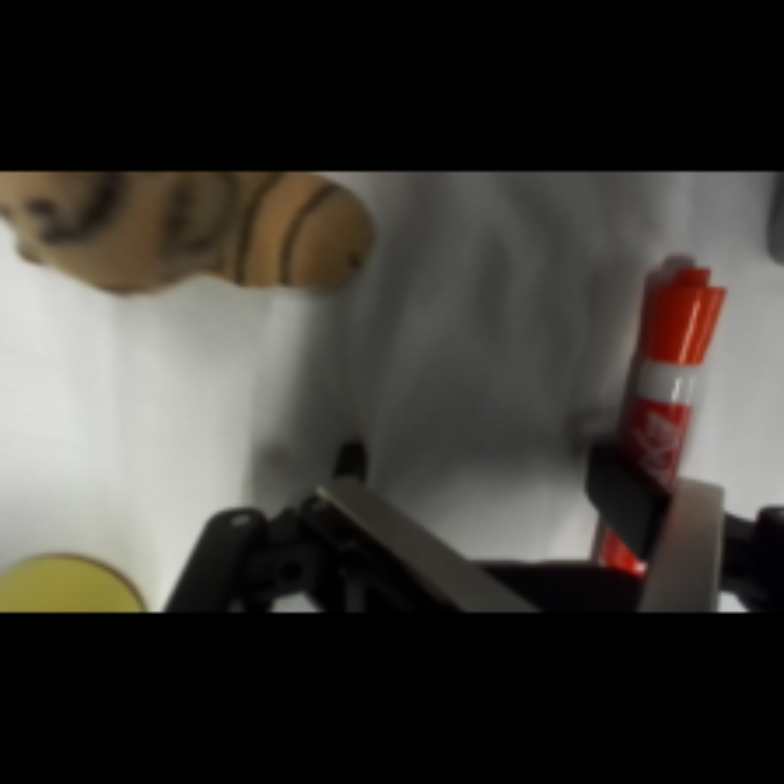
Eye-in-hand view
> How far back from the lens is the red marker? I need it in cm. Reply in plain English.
It's roughly 13.0 cm from the lens.
